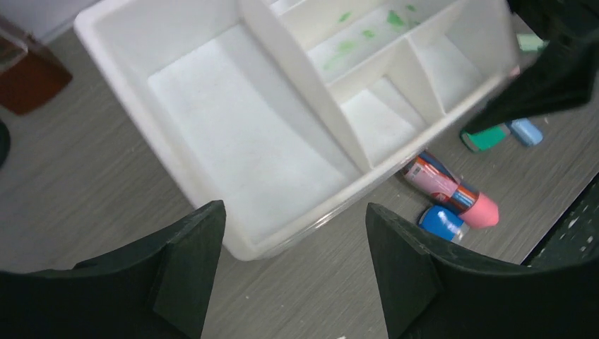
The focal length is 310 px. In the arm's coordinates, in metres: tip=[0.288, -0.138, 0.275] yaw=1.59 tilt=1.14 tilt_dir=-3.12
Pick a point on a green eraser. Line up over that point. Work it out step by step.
Green eraser: at (479, 141)
Spot straight below the gripper: (293, 217)
Gap right in the picture ≈ 0.252 m
Gap up in the picture ≈ 0.126 m
Picture right, in the arm's axes = (cos(yaw), sin(yaw)) = (cos(1.59), sin(1.59)) = (-0.019, 1.000)
Picture up, in the arm's axes = (-sin(yaw), cos(yaw)) = (-1.000, -0.019)
Move = gap right × picture right + gap up × picture up = 0.252 × (-0.019, 1.000) + 0.126 × (-1.000, -0.019) = (-0.131, 0.250) m
New position = tip + move = (0.288, -0.138) + (-0.131, 0.250) = (0.157, 0.112) m
Length of the move = √((-0.131)² + 0.250²) = 0.282 m
Lined up already (within 0.02 m)? 0.282 ≥ 0.02, so no
